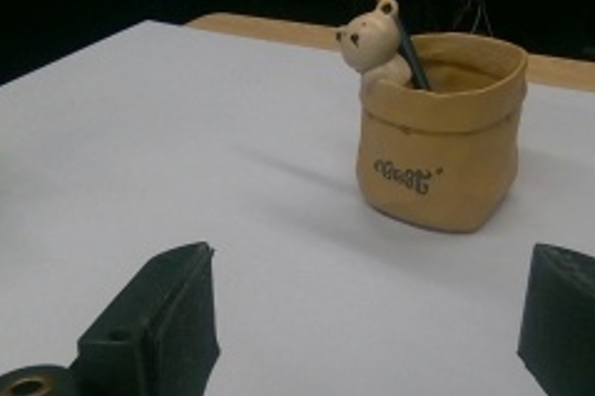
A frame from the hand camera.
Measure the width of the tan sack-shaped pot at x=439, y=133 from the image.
7.3 centimeters
